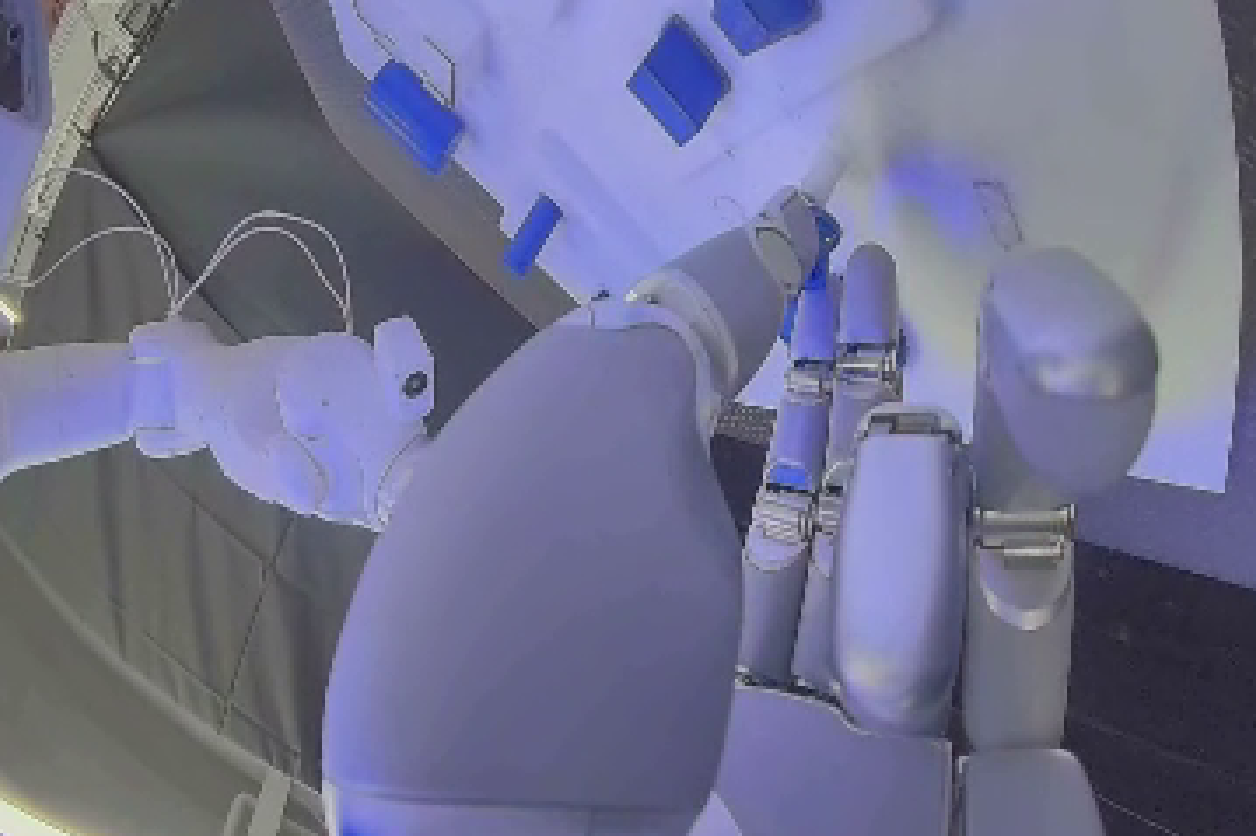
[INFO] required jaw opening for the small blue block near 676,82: 2.1 cm
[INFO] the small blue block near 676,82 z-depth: 11.4 cm
